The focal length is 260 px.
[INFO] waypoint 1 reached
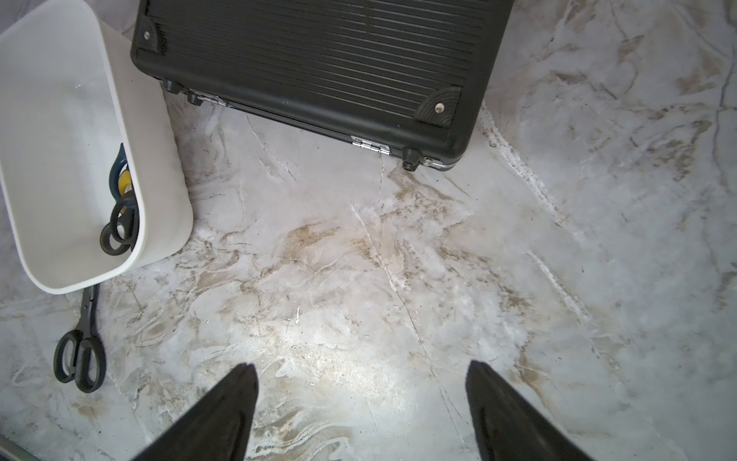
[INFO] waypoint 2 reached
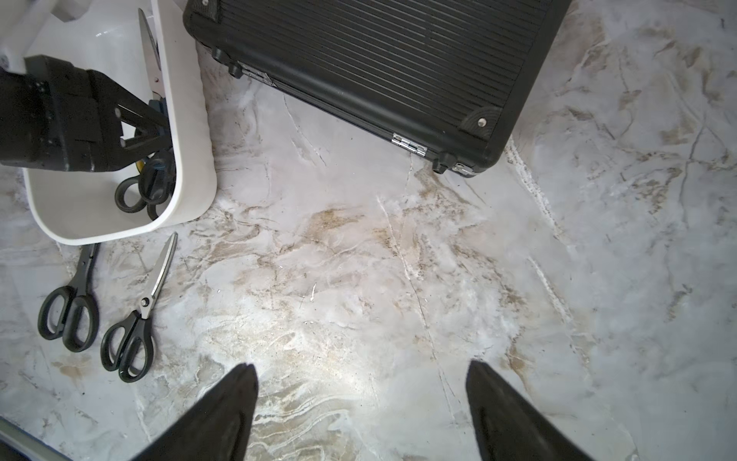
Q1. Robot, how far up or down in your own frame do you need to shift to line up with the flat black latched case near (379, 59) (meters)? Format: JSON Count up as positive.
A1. {"up_m": 0.108}

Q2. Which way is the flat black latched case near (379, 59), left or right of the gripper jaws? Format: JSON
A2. {"answer": "right"}

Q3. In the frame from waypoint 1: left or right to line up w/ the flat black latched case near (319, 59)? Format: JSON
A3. {"answer": "left"}

